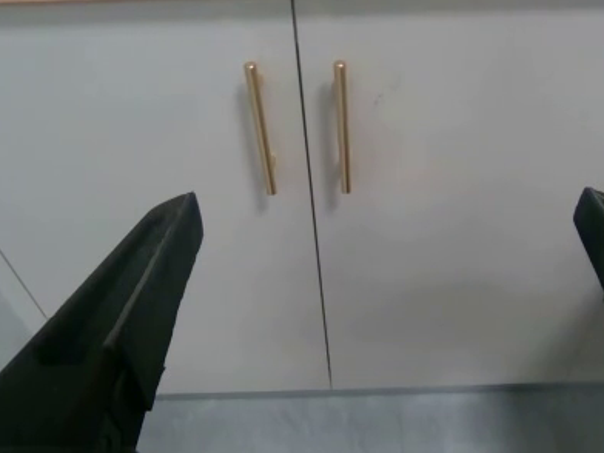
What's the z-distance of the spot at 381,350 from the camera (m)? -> About 0.793 m.
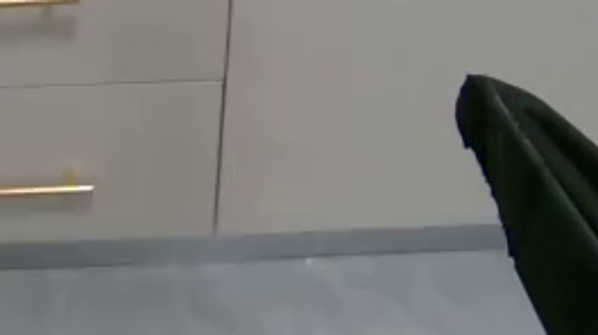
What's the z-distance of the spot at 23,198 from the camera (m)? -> About 0.804 m.
